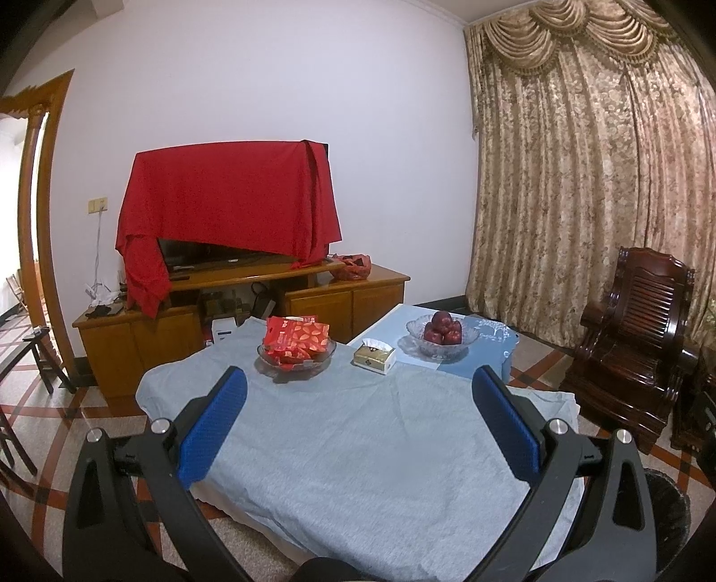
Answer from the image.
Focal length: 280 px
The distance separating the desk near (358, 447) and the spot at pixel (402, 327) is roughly 72 cm.
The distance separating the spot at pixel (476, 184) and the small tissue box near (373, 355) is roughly 251 cm.
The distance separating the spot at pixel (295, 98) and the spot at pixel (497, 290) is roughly 250 cm.
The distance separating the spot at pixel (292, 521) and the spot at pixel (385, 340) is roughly 80 cm.
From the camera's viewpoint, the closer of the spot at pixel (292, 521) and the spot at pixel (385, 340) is the spot at pixel (292, 521).
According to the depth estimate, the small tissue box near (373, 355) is 87 cm from the camera.
